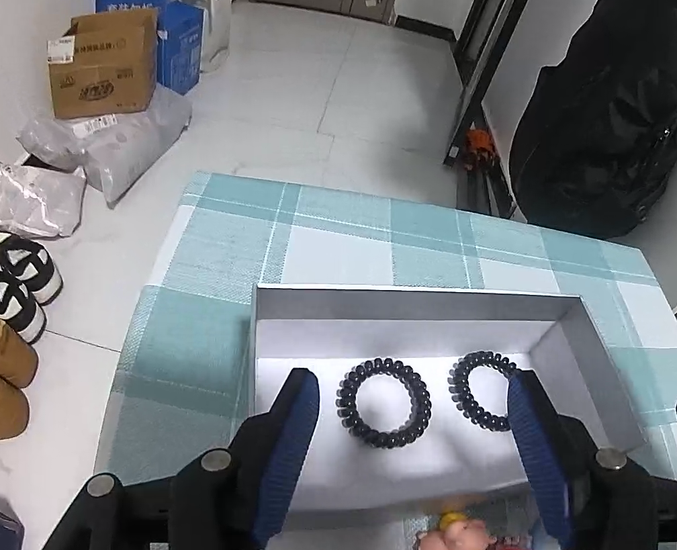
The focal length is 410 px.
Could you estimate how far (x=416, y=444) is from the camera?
20.2cm

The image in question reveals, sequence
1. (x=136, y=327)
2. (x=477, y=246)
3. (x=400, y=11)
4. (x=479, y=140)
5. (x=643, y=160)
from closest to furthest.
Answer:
(x=136, y=327) < (x=477, y=246) < (x=643, y=160) < (x=479, y=140) < (x=400, y=11)

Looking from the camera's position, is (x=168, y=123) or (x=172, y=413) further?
(x=168, y=123)

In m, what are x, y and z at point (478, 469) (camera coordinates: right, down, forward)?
(0.072, 0.105, 0.195)

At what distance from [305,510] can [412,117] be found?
1.394 m

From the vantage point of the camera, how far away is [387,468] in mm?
192

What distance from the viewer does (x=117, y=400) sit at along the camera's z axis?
19.0 centimetres

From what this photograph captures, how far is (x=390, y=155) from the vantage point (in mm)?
1157

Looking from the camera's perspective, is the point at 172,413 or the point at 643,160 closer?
the point at 172,413

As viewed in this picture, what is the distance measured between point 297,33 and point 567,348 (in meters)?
1.972

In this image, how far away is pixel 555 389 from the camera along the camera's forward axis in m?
0.222

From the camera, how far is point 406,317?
0.683ft

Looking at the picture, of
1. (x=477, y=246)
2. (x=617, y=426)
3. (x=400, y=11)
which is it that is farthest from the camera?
(x=400, y=11)

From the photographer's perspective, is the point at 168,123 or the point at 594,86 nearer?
the point at 594,86

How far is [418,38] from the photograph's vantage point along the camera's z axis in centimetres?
202.1

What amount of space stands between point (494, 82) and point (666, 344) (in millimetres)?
1221

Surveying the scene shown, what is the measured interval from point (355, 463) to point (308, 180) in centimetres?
88.8

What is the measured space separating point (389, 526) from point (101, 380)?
0.618 m

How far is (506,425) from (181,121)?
1078 mm

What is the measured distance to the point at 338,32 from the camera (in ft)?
6.012

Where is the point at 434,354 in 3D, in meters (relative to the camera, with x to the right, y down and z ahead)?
(0.056, 0.047, 0.236)

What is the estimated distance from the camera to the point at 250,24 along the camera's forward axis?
1.745 m

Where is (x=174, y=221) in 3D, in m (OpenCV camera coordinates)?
(-0.118, -0.037, 0.277)
